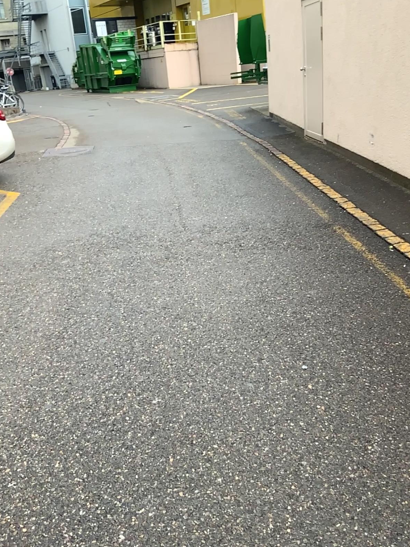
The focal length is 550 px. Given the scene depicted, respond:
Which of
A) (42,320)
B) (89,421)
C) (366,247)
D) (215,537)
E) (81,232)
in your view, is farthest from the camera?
(81,232)

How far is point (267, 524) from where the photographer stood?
1920 millimetres

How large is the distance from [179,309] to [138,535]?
175cm

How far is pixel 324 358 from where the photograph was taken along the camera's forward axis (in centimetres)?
291

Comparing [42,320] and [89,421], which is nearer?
[89,421]

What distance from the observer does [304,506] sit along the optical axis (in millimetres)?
1985

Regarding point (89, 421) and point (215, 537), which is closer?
point (215, 537)

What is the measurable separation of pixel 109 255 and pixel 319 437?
2609mm

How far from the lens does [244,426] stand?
2.43 m

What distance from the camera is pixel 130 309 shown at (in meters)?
3.57

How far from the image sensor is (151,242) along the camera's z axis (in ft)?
15.4

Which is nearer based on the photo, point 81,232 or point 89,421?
point 89,421

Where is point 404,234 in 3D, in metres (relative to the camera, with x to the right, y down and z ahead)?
(1.66, -0.32, 4.52)

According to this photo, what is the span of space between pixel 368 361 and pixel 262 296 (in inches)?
38.0

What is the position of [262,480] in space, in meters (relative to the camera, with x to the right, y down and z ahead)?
(0.22, 0.80, 2.12)

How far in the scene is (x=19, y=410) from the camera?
264 centimetres

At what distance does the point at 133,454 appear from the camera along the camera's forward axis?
230cm

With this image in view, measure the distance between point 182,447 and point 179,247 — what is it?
2425 millimetres

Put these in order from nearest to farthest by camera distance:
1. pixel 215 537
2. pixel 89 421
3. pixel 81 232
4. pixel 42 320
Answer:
1. pixel 215 537
2. pixel 89 421
3. pixel 42 320
4. pixel 81 232

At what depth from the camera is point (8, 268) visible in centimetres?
431

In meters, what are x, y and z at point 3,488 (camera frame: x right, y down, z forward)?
(-0.79, 0.84, 2.17)

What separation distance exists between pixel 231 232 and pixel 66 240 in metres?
1.44

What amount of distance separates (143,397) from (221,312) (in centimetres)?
96
